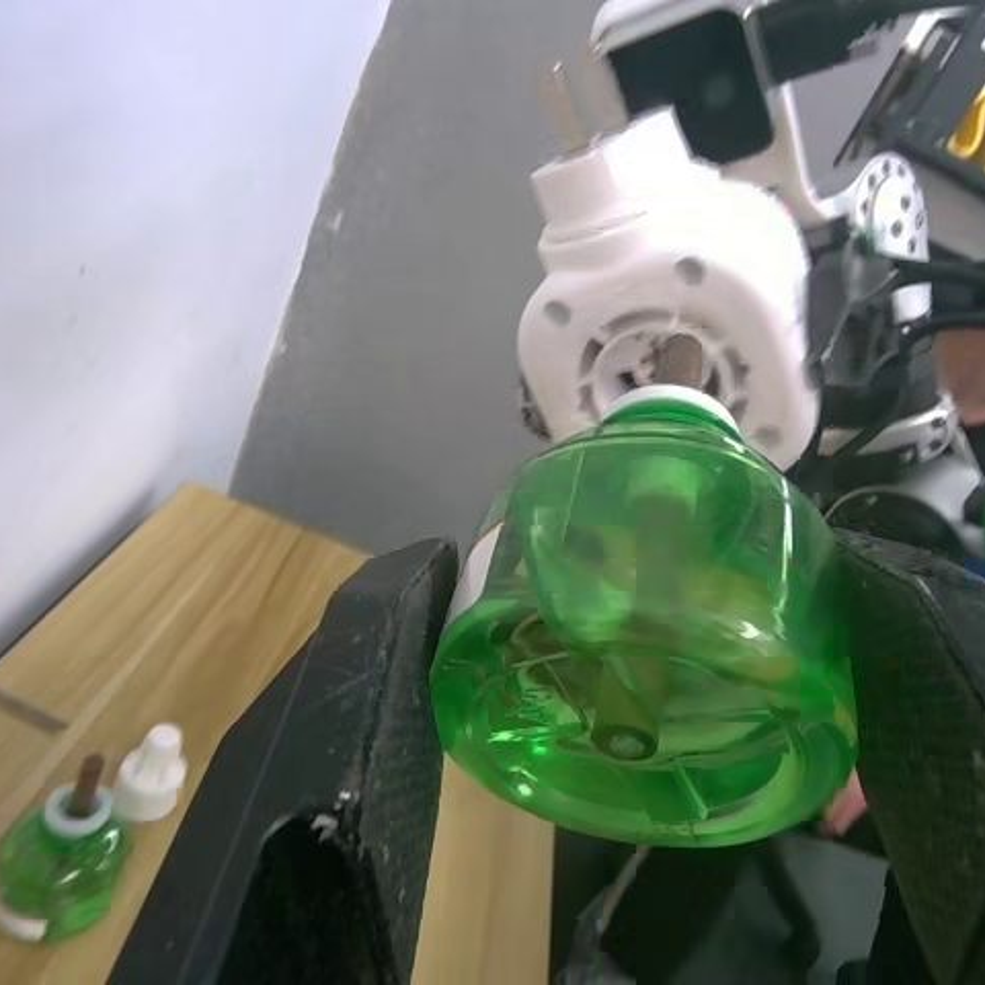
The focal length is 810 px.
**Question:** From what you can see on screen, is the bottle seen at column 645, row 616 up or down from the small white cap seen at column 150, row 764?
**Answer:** up

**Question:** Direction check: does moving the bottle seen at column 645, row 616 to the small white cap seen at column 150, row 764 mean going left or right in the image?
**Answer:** left

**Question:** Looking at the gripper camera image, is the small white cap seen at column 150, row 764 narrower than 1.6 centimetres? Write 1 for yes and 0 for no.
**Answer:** 0

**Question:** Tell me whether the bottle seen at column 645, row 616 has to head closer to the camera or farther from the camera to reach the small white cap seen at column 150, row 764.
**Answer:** farther

